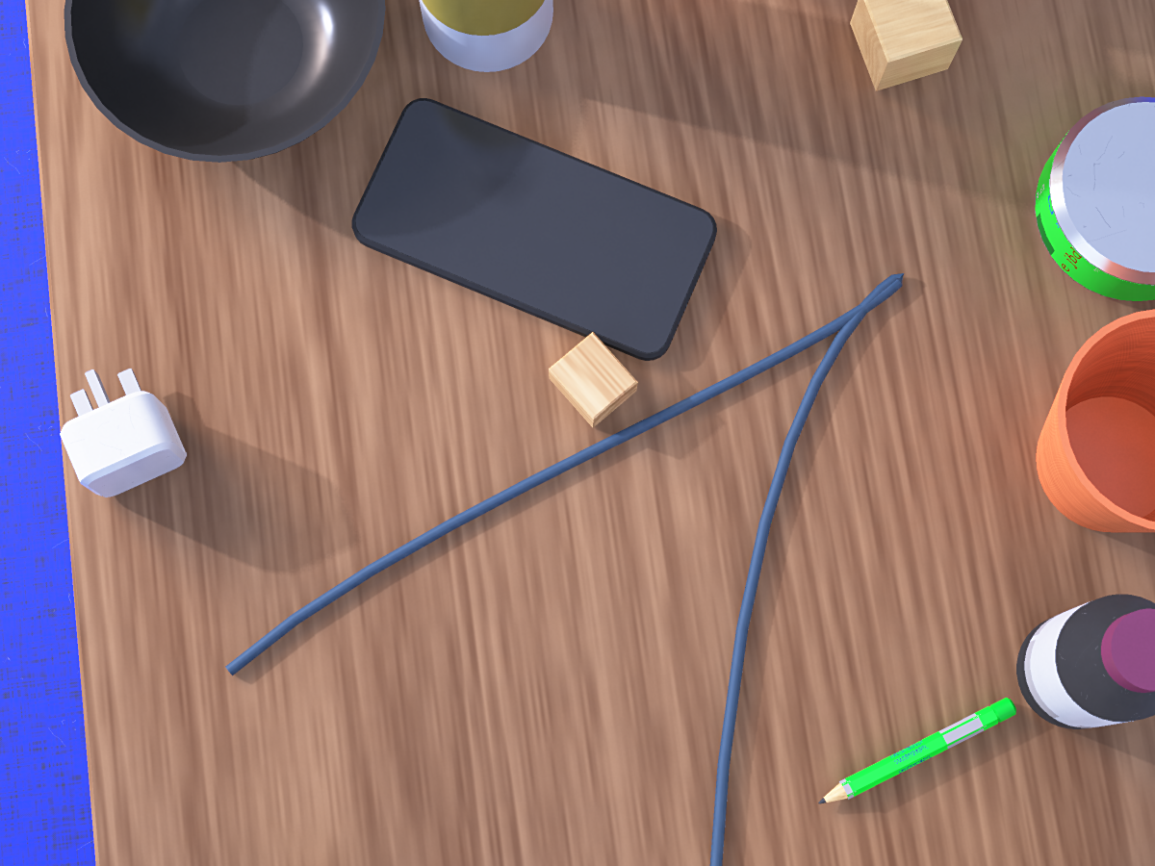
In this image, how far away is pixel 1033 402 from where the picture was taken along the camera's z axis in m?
0.803

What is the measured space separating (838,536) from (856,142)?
180mm

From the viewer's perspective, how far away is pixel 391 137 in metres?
0.820

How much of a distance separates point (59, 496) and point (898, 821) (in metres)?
1.041

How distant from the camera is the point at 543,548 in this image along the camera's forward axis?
79.0 centimetres

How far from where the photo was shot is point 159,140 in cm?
79.3

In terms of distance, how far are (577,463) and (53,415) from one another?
0.960 m

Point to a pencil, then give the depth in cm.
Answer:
(921,751), 76.5 cm

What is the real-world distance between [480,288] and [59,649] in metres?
0.919

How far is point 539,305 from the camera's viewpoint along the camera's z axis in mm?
803

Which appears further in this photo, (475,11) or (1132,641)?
(475,11)

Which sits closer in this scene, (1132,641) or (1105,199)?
(1132,641)

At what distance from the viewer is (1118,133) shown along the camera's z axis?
79.1cm

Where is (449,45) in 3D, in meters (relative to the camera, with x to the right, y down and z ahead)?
(-0.057, -0.173, 0.817)

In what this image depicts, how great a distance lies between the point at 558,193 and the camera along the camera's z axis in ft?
2.670

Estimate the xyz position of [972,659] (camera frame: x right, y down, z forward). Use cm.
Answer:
(16.8, 9.6, 78.0)

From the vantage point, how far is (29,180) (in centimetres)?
167.7

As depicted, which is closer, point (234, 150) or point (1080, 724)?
point (1080, 724)
